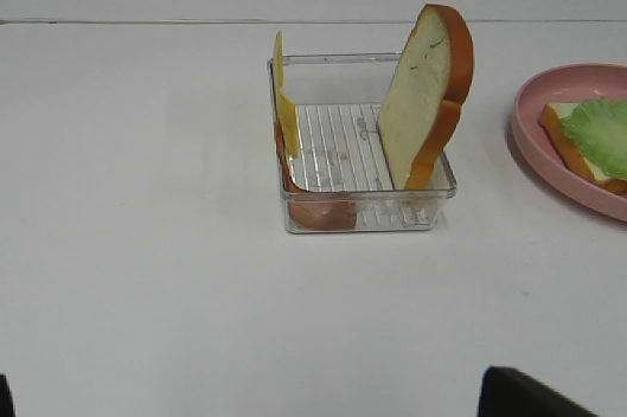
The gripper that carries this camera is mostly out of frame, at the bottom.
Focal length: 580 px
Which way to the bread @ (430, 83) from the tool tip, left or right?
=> right
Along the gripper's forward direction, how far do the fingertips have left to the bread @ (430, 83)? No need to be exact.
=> 36 cm
